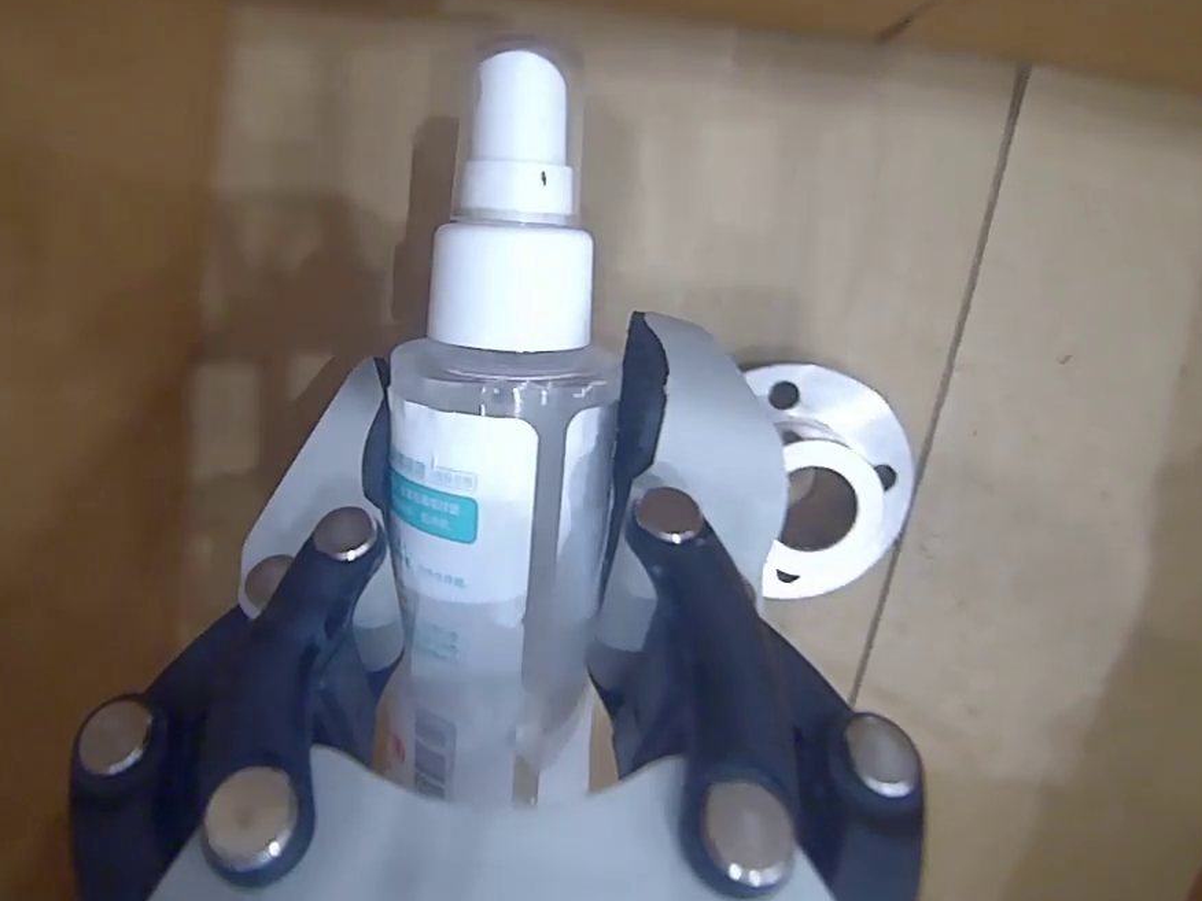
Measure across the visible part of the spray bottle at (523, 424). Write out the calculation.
Physical size ~ 3.4 cm
Endpoints: (391, 424), (612, 424)
Apparent size = 612 - 391 = 221 px
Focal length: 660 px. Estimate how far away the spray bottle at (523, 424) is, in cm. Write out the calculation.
Distance = focal length * physical size / apparent size = 660 * 3.4 / 221 = 10.2 cm
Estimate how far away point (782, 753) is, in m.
0.063
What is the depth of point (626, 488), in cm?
10.4
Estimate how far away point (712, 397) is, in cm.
10.3
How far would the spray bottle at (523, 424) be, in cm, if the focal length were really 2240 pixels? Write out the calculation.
Distance = focal length * physical size / apparent size = 2240 * 3.4 / 221 = 34.5 cm
